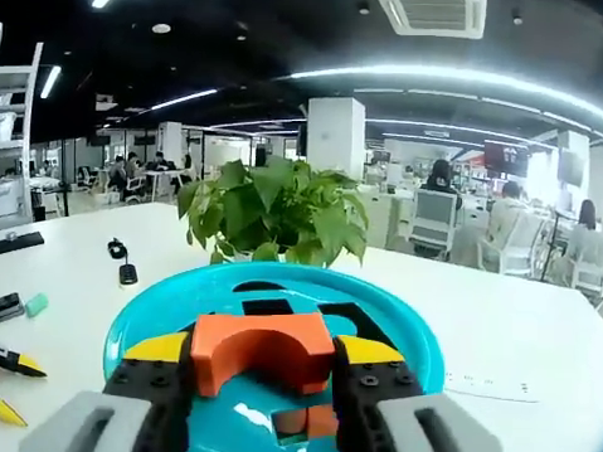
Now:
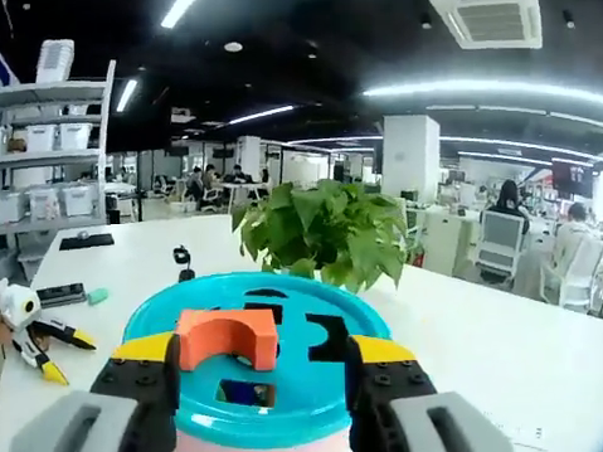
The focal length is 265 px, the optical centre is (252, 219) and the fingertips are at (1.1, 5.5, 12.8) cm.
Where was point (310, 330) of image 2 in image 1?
[337, 324]
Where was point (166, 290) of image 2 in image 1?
[149, 289]
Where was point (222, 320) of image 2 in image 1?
[257, 330]
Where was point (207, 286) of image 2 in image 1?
[194, 282]
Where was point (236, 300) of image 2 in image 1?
[231, 297]
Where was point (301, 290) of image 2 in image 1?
[300, 279]
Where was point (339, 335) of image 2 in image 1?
[368, 323]
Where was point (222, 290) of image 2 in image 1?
[212, 286]
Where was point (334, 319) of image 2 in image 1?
[351, 306]
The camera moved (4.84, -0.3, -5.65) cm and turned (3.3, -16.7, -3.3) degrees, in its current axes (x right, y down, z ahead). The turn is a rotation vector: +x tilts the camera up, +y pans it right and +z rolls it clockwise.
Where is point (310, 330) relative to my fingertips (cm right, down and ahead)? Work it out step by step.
Same point in image 1: (337, 324)
Lens distortion: large, but it mostly cancels out here
With the camera's turn undone = (337, 324) rotated by (-3.3, 16.7, 3.3) degrees = (430, 368)
Shift in x = 430 - 310 = 120 px
Pixels from centre = 430 - 252 = 178 px
Depth = (focal length * move right - pixels from centre * move ahead) / shift = (265 * 4.84 - 178 * (-5.65)) / 120 = (1282.6 - (-1005.7)) / 120 = 2288.3 / 120 = 19.1 cm
Right of the camera ≈ 4.5 cm
Down from the camera ≈ 8.7 cm
Offset = (right, down, depth) - fingertips = (4.5, 8.7, 19.1) - (1.1, 5.5, 12.8) = (3.4, 3.2, 6.3) cm
Between the fingers? no
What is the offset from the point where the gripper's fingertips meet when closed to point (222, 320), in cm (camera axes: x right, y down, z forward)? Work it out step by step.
Same point in image 1: (257, 330)
Lens distortion: small
With the camera's turn undone = (257, 330) rotated by (-3.3, 16.7, 3.3) degrees = (331, 357)
Shift in x = 331 - 222 = 109 px
Pixels from centre = 331 - 252 = 79 px
Depth = (focal length * move right - pixels from centre * move ahead) / shift = (265 * 4.84 - 79 * (-5.65)) / 109 = (1282.6 - (-446.35)) / 109 = 1728.95 / 109 = 15.9 cm
Right of the camera ≈ -2.0 cm
Down from the camera ≈ 6.4 cm
Offset = (right, down, depth) - fingertips = (-2.0, 6.4, 15.9) - (1.1, 5.5, 12.8) = (-3.1, 0.9, 3.1) cm
Between the fingers? no
